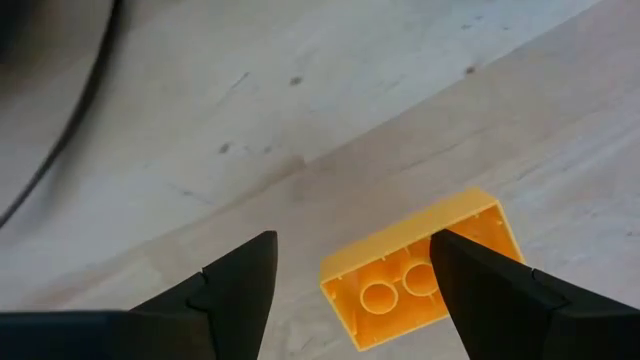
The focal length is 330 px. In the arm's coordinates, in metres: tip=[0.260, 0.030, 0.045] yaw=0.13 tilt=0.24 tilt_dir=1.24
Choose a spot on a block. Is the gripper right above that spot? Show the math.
Block: pixel (425, 270)
Spot straight below the gripper: (331, 206)
Offset right in the image: about 0.025 m
Offset up in the image: about -0.011 m
Image right, in the arm's axes = (cos(yaw), sin(yaw)) = (cos(0.13), sin(0.13)) = (0.992, 0.130)
Image up, in the arm's axes = (-sin(yaw), cos(yaw)) = (-0.130, 0.992)
Move = offset right * image right + offset up * image up = 0.025 * (0.992, 0.130) + (-0.011) * (-0.130, 0.992) = (0.026, -0.008) m
Target = tip + move = (0.260, 0.030) + (0.026, -0.008) = (0.286, 0.022) m
Distance to move = sqrt(0.026^2 + (-0.008)^2) = 0.027 m
Lined up (within 0.02 m)? 0.027 >= 0.02, so no
